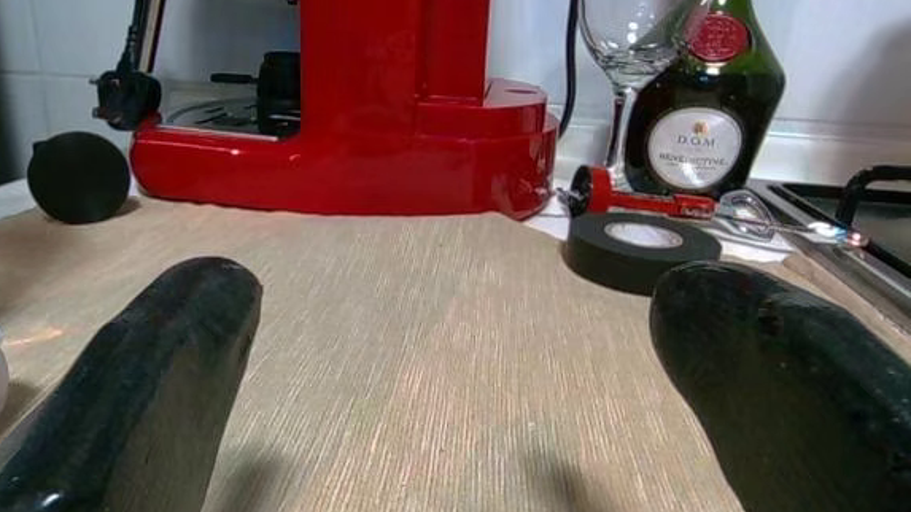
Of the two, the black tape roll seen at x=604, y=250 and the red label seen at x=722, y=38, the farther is the red label.
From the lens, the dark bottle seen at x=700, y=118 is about 391 millimeters away.
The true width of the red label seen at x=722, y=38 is 28 millimeters.
